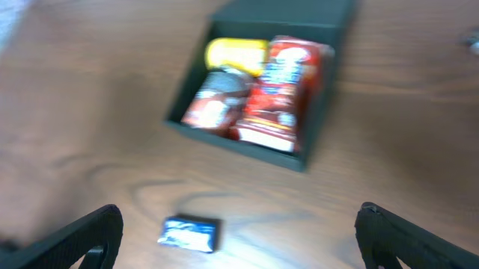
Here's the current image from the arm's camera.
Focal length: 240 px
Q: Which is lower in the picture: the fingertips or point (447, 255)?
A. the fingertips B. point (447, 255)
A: B
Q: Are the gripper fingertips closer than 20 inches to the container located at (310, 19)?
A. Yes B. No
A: A
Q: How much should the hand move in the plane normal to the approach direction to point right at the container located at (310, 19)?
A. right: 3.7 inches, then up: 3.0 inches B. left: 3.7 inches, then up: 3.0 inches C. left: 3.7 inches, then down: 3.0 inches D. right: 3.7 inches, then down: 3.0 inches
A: A
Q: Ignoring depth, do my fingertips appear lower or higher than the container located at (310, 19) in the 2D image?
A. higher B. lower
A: B
